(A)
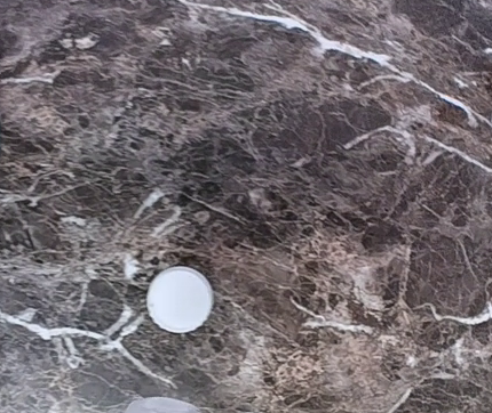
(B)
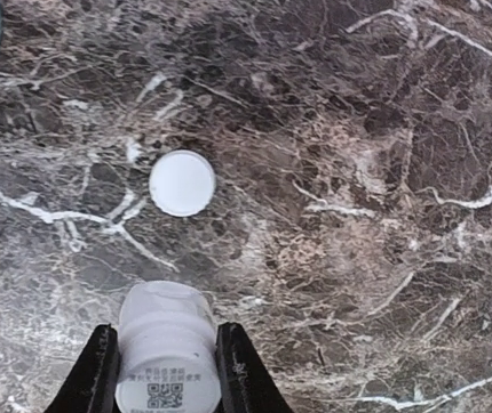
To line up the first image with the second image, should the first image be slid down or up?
Up
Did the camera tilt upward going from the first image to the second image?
No
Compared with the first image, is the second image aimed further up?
No
